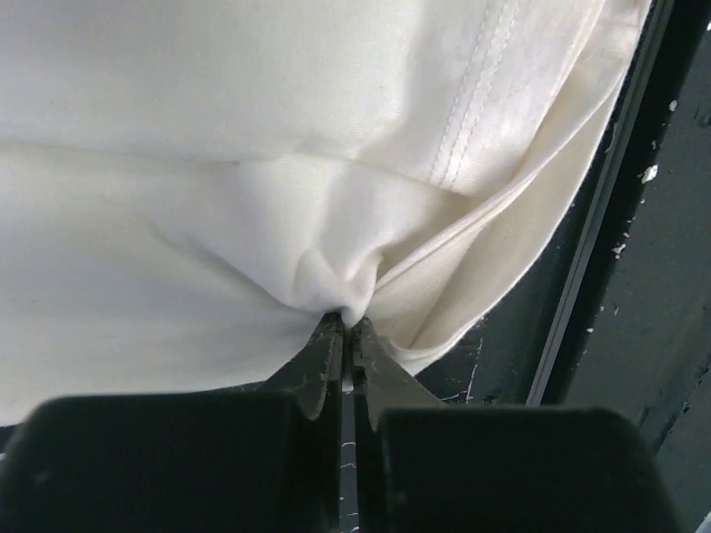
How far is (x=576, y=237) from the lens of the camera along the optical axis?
0.165 m

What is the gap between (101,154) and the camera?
0.111m

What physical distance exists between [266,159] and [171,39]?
0.034m

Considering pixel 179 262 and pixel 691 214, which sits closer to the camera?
pixel 179 262

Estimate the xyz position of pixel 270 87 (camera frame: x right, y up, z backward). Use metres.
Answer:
(-0.021, 0.044, -0.104)

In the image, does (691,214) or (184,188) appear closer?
(184,188)

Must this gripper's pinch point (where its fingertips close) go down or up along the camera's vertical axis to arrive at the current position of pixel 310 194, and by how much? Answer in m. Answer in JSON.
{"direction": "up", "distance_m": 0.040}

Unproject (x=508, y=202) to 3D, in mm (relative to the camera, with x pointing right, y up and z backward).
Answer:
(47, 21, -133)

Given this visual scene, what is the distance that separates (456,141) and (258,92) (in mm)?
54

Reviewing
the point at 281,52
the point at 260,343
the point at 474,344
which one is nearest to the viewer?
the point at 281,52

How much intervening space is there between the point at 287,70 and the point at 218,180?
0.112 feet

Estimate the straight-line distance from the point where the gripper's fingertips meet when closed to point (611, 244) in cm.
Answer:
9.9

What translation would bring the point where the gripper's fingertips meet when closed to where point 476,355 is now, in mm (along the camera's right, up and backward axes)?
(50, -15, -26)

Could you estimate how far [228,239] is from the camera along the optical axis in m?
0.123

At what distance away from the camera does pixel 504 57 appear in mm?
112

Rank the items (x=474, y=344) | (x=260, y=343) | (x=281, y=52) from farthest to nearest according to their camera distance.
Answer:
(x=474, y=344)
(x=260, y=343)
(x=281, y=52)

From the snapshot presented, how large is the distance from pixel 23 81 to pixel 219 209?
51mm

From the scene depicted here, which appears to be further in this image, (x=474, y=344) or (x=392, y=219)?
(x=474, y=344)

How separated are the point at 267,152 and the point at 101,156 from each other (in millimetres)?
43

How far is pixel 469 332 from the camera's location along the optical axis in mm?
167

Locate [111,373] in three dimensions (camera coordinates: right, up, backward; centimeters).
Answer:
(-8.1, -3.4, -14.2)

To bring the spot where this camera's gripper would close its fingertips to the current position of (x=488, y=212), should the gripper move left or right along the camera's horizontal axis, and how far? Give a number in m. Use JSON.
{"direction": "right", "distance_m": 0.042}

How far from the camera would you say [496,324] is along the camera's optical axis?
17.1cm

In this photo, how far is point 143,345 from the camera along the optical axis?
0.139m

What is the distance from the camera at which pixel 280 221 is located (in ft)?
0.399

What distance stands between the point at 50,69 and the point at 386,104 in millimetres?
79

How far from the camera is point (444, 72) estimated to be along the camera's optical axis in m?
0.110
